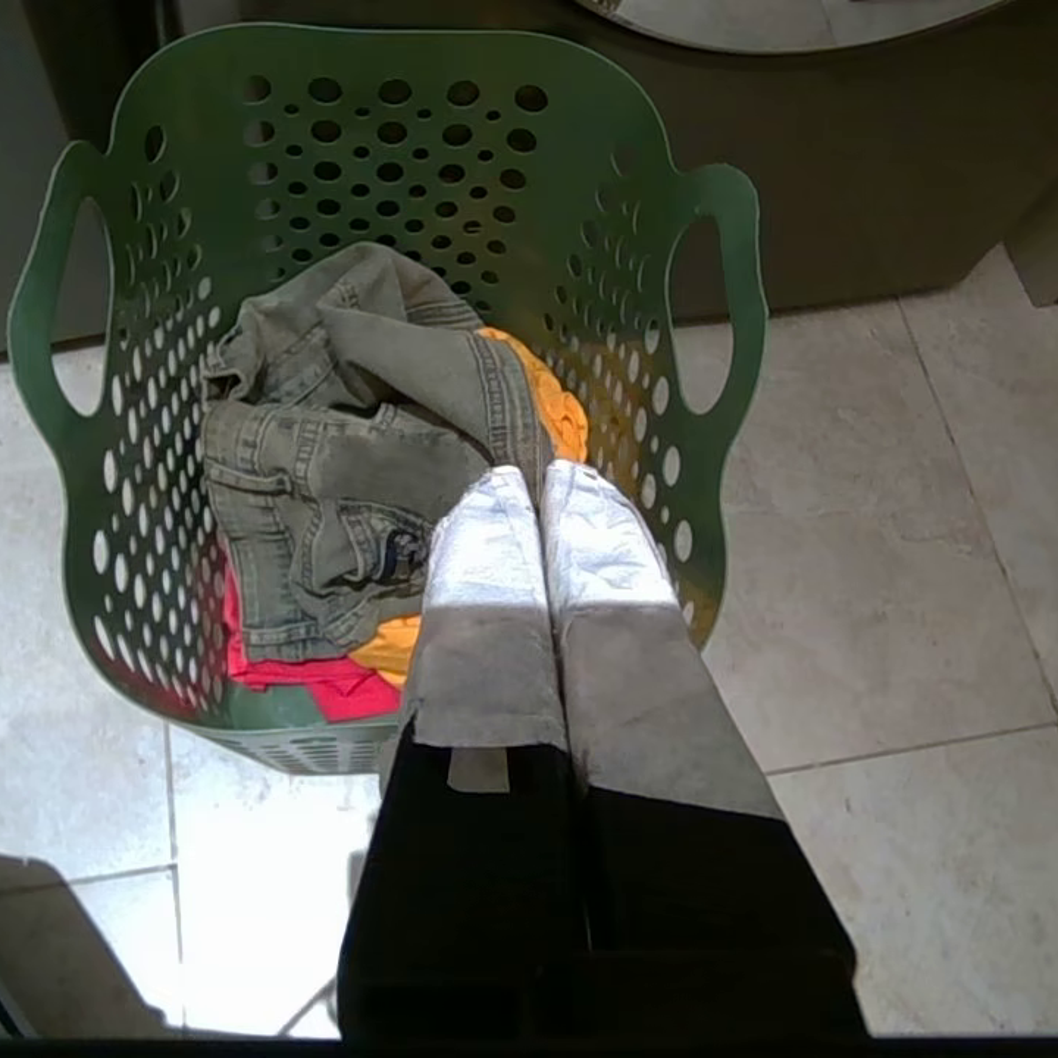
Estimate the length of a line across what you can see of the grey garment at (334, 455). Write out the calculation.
Physical size ~ 21.1 cm
Endpoints: (216, 518), (517, 360)
Apparent size = sqrt((517 - 216)**2 + (518 - 360)**2) = 340 px
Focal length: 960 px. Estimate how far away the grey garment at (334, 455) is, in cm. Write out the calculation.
Distance from the camera = focal length * physical size / apparent size = 960 * 21.1 / 340 = 59.6 cm
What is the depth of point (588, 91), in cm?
53.2
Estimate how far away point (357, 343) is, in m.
0.569
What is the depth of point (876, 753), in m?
0.701
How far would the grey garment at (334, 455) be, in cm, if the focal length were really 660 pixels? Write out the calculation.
Distance from the camera = focal length * physical size / apparent size = 660 * 21.1 / 340 = 41.0 cm
